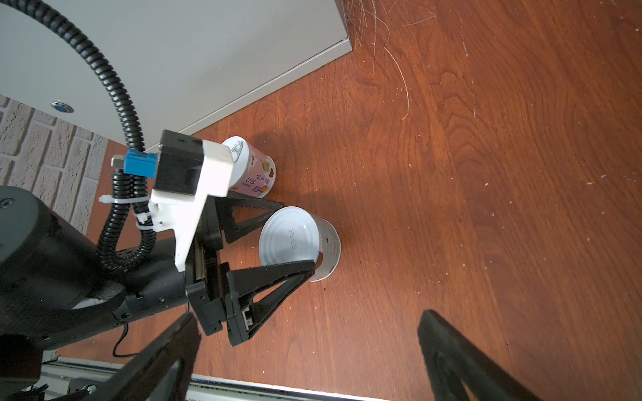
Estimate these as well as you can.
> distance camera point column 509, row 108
22.7 cm
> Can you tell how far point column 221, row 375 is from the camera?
30.7 cm
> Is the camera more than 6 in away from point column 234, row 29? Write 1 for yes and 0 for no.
1
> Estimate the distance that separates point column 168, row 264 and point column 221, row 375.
21.7 cm
